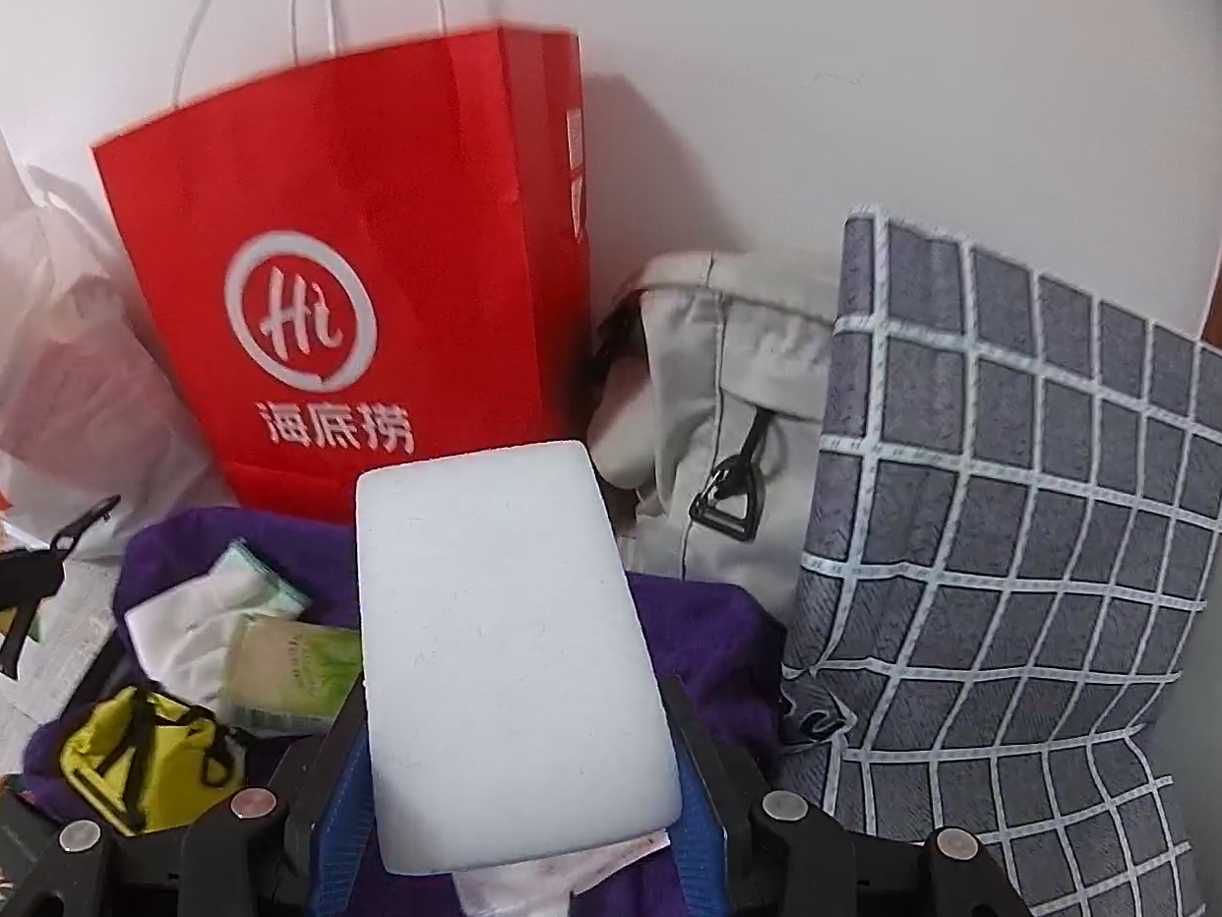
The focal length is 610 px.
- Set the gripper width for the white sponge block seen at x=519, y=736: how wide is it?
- around 5 centimeters
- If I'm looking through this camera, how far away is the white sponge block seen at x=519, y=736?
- around 9 centimeters
